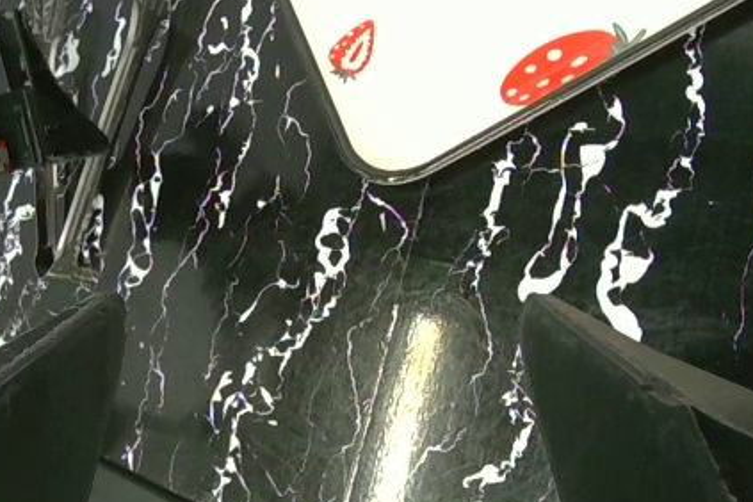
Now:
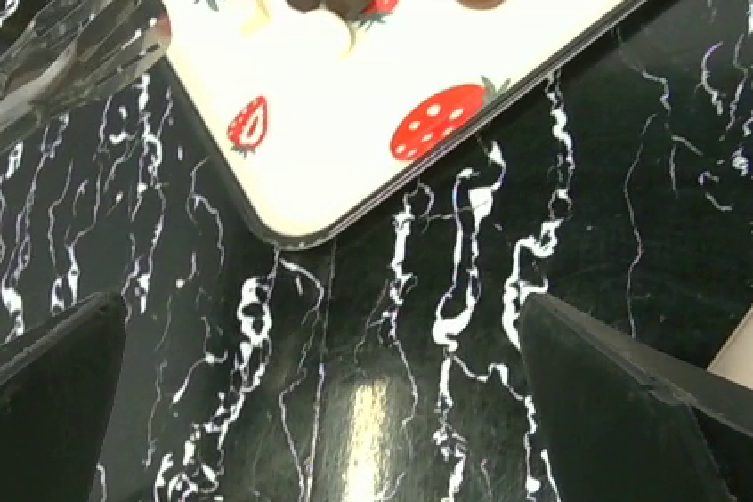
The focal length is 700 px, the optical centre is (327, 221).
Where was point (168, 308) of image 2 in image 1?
[245, 228]
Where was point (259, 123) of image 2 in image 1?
[363, 48]
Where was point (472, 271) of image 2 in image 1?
[571, 232]
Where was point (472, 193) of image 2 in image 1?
[584, 149]
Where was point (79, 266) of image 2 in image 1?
[162, 173]
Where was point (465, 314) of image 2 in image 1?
[556, 275]
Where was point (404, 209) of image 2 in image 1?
[507, 156]
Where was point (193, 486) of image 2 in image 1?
[248, 407]
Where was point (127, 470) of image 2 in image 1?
[186, 380]
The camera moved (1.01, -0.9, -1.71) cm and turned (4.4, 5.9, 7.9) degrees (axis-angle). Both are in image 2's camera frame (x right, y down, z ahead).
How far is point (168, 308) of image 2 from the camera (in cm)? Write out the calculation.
In image 1: (245, 228)
Lens distortion: small
With the camera's turn undone = (245, 228) rotated by (-4.4, -5.9, -7.9) degrees = (176, 299)
Disparity in y = 299 - 308 = -9 px, too small to triangulate
Estimated depth ≈ 47.8 cm
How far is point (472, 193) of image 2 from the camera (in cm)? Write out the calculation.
In image 1: (584, 149)
Lens distortion: small
With the camera's turn undone = (584, 149) rotated by (-4.4, -5.9, -7.9) degrees = (496, 176)
Disparity in x = 496 - 472 = 24 px
Pixels from centre = 496 - 327 = 169 px
Depth = (focal length · move right - pixels from centre · move ahead) / disparity = (700 · 1.01 - 169 · (-1.71)) / 24 = (707 - (-288.99)) / 24 = 995.99 / 24 = 41.5 cm
